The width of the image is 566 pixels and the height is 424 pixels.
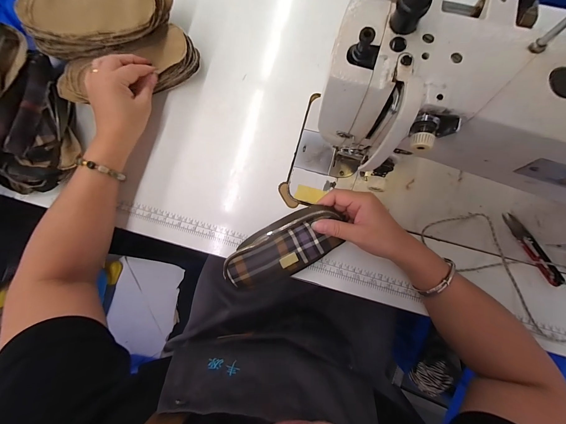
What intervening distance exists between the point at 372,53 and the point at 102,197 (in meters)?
0.371

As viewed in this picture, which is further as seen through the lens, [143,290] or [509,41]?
[143,290]

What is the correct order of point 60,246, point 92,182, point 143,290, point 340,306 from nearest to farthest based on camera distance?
point 60,246 → point 92,182 → point 340,306 → point 143,290

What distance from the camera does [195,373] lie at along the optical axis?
274mm

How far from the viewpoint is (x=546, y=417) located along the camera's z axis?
255mm

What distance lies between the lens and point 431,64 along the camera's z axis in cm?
16.7

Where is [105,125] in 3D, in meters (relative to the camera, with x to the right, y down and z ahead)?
(-0.249, -0.122, 0.345)

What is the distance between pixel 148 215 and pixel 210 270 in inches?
5.94

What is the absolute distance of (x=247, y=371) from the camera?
29.9 cm

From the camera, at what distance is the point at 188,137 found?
0.401m

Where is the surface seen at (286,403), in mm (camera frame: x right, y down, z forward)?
(4, 203, 260)

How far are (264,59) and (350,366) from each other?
1.818ft

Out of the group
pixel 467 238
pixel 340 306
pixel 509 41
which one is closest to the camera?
pixel 509 41

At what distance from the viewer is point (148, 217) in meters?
0.387

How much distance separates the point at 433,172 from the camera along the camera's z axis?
1.224ft

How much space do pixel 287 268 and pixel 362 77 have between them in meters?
0.253

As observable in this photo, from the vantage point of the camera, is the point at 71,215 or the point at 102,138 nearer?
the point at 71,215

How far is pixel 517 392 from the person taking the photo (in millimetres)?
268

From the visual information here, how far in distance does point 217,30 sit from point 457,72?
0.411 metres

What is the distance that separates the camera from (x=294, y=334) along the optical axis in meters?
0.434

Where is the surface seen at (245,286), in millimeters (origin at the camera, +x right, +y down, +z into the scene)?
(-55, 110, 362)

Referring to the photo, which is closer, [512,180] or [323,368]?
[512,180]

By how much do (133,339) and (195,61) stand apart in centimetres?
71.9
